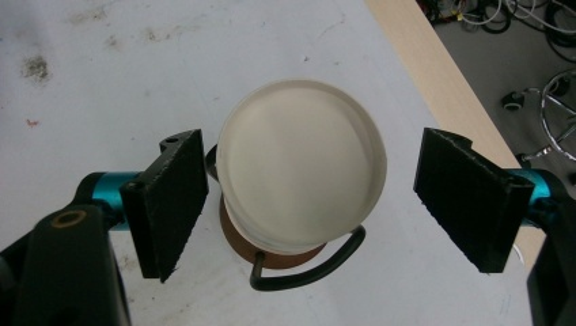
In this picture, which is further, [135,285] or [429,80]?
[429,80]

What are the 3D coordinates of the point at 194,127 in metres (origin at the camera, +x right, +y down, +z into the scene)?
(-0.090, -0.034, 0.287)

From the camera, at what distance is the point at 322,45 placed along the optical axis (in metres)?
0.314

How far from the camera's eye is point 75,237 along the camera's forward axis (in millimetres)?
61

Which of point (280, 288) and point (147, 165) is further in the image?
point (147, 165)

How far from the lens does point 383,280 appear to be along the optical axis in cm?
27.4

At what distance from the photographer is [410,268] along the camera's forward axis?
0.278 metres

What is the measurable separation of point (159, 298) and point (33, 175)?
0.527ft

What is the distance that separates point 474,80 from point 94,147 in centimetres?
117.2

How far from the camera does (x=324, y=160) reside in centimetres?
10.4

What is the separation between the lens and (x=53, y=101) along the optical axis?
28.0cm

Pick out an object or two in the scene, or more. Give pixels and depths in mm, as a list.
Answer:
- top cup [303,163]: 104 mm

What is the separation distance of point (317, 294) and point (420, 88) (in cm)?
24.6

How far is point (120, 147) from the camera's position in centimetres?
27.7

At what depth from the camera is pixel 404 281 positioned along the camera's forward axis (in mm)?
275

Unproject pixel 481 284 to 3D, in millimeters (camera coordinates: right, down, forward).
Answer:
(185, 117, 280)

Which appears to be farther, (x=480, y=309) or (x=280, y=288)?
(x=480, y=309)

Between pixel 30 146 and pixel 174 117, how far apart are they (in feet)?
0.433
